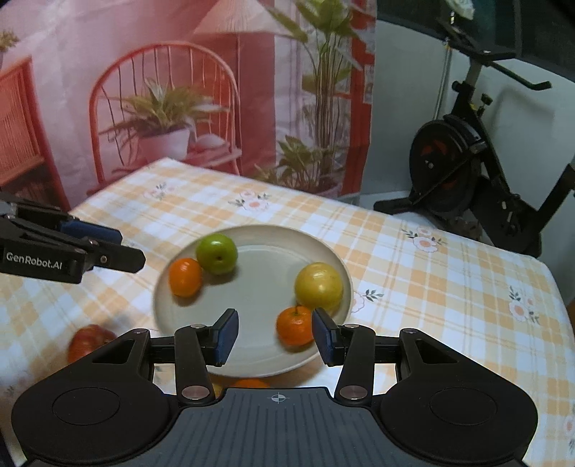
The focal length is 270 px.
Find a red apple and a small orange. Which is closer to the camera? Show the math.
Red apple: pixel (90, 341), depth ~ 16.5 cm
Small orange: pixel (295, 325), depth ~ 21.4 cm
Comparison: 16.5 < 21.4
Answer: red apple
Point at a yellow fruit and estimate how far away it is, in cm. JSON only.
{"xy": [318, 284], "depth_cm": 23.3}
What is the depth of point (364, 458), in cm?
3.6
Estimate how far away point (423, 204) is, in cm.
124.2
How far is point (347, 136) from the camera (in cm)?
86.0
